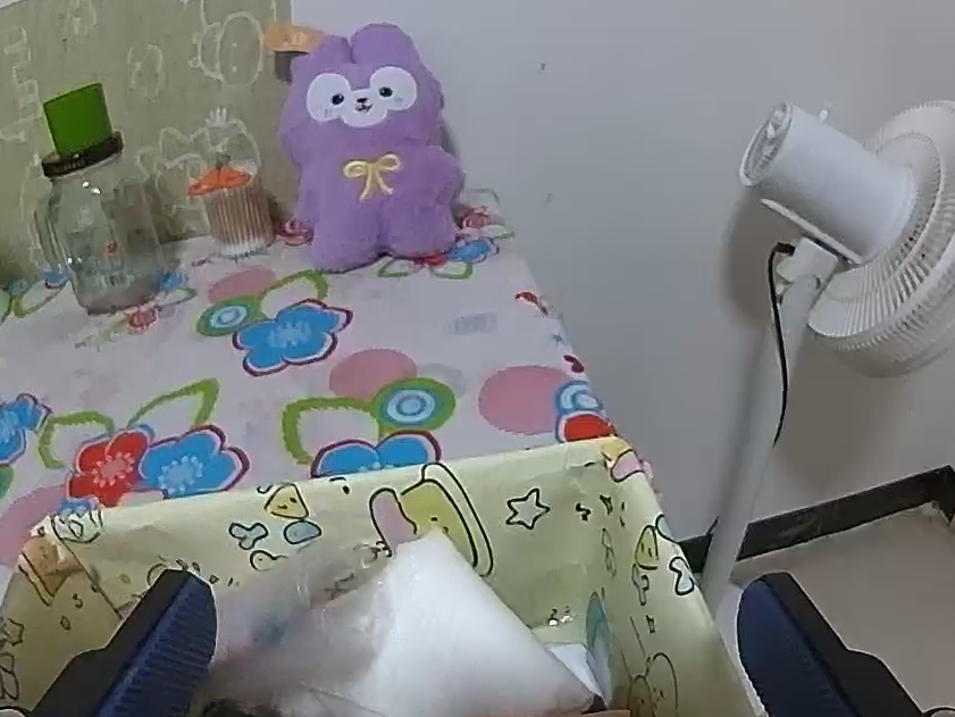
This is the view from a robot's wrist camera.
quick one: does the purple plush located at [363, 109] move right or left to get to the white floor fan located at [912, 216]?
Right

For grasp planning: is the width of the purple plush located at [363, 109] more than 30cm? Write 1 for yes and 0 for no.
0

